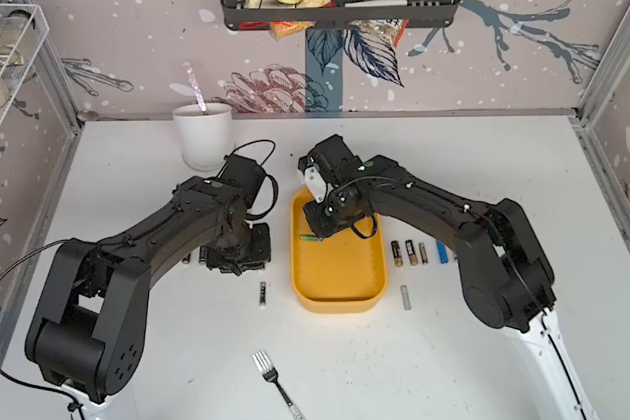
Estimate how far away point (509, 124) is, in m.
1.24
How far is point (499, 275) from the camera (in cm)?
61.0
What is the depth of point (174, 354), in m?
0.88
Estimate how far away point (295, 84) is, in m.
1.23
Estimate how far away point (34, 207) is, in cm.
114.0
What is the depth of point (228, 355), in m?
0.88
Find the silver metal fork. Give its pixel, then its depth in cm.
(266, 368), 86.9 cm
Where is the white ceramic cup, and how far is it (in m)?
(204, 137), 1.082 m
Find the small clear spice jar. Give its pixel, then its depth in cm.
(15, 30), 88.4 cm
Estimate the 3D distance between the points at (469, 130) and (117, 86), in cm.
80.7
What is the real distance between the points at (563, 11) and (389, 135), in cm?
43.6
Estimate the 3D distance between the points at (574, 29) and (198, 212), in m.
0.93
